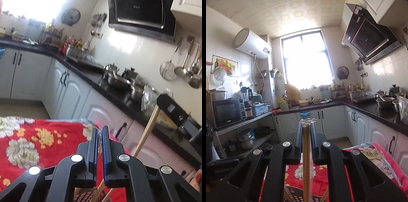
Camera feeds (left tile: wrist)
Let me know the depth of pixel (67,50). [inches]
56.7 inches.

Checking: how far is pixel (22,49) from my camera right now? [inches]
45.7 inches.

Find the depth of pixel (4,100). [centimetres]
129.4 centimetres.

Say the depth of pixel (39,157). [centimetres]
35.4 centimetres.

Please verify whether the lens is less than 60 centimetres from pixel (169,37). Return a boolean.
False

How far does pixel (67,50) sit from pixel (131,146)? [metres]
1.254 metres.

